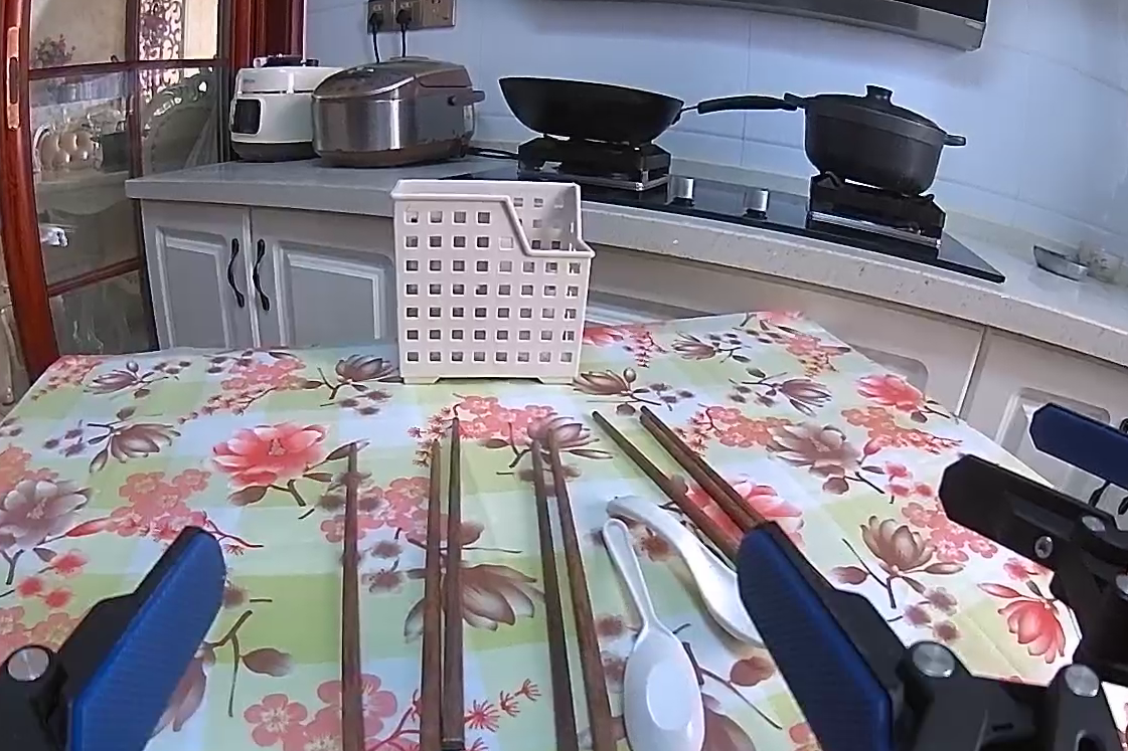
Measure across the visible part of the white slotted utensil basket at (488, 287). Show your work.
Actual span ≈ 14.1 cm
Opposite edges: (397, 280), (590, 281)
Apparent span = √((590 - 397)² + (281 - 280)²) = 193 px
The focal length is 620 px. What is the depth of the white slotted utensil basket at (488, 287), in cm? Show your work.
Distance = focal length · actual span / apparent span = 620 · 14.1 / 193 = 45.3 cm
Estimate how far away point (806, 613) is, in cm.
8.1
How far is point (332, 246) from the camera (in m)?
0.948
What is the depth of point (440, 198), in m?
0.417
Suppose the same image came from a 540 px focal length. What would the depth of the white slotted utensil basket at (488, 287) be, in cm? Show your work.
Distance = focal length · actual span / apparent span = 540 · 14.1 / 193 = 39.5 cm
